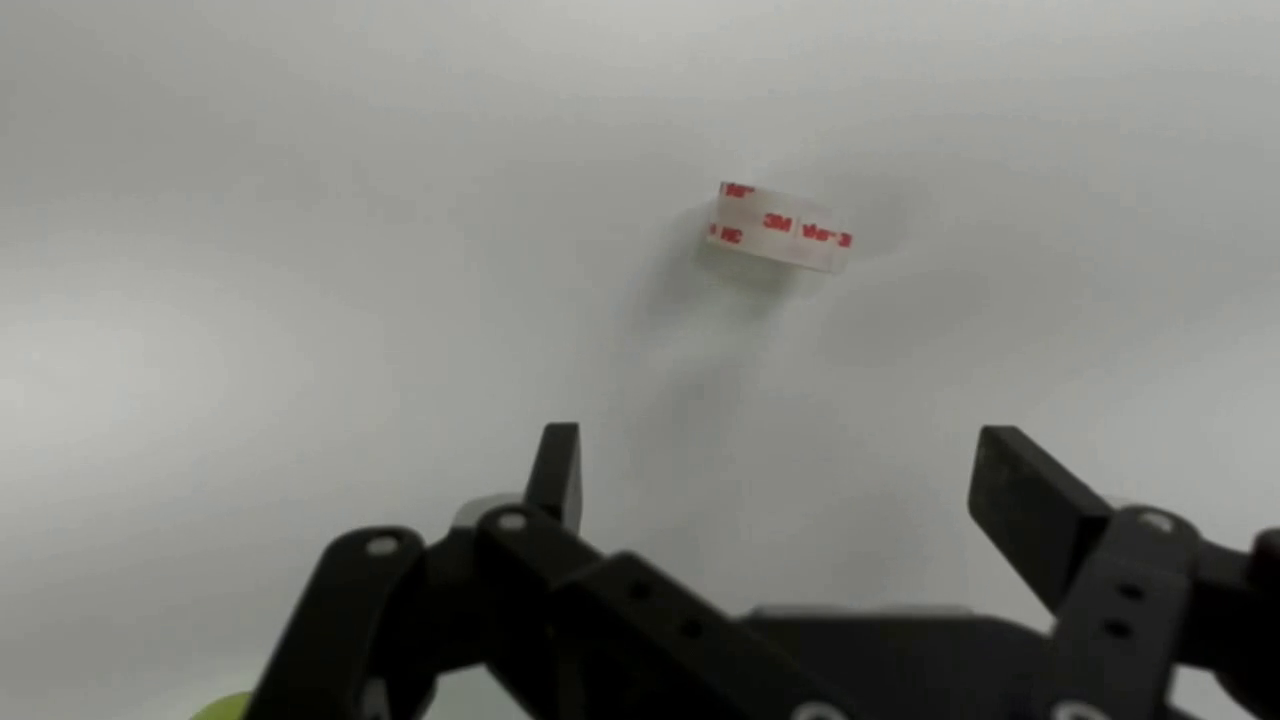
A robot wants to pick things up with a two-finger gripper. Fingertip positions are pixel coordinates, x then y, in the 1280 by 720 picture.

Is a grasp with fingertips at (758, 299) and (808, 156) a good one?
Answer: Yes

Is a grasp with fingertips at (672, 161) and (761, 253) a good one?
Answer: No

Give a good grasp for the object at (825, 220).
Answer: [[750, 285], [786, 162]]

